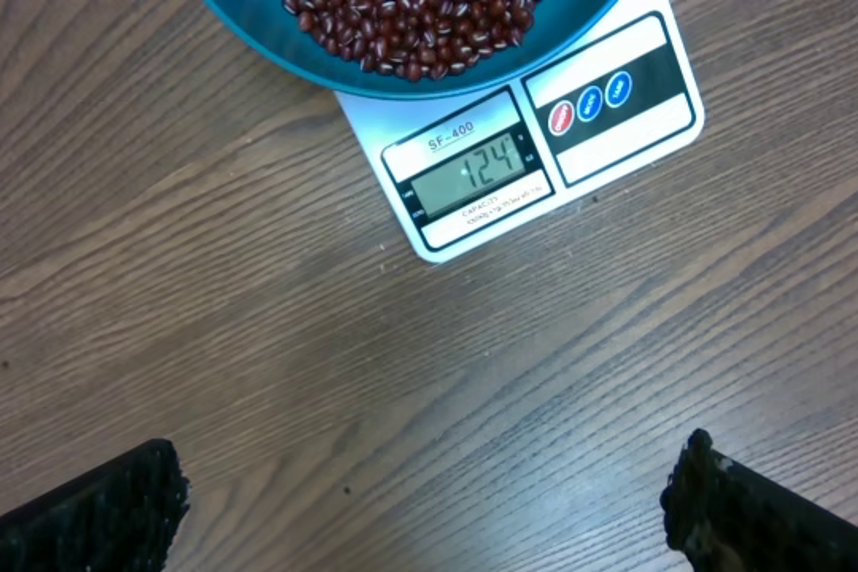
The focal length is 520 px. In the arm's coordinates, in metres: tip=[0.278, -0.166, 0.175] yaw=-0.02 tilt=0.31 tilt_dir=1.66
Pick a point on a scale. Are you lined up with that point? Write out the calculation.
Scale: at (488, 156)
Spot straight below the gripper: (446, 300)
Gap right in the picture ≈ 0.019 m
Gap up in the picture ≈ 0.073 m
Picture right, in the arm's axes = (cos(yaw), sin(yaw)) = (cos(-0.02), sin(-0.02)) = (1.000, -0.020)
Picture up, in the arm's axes = (-sin(yaw), cos(yaw)) = (0.020, 1.000)
Move = gap right · picture right + gap up · picture up = 0.019 · (1.000, -0.020) + 0.073 · (0.020, 1.000) = (0.020, 0.073) m
New position = tip + move = (0.278, -0.166) + (0.020, 0.073) = (0.298, -0.093) m
Length of the move = √(0.020² + 0.073²) = 0.076 m
Lined up (within 0.02 m)? 0.076 ≥ 0.02, so no
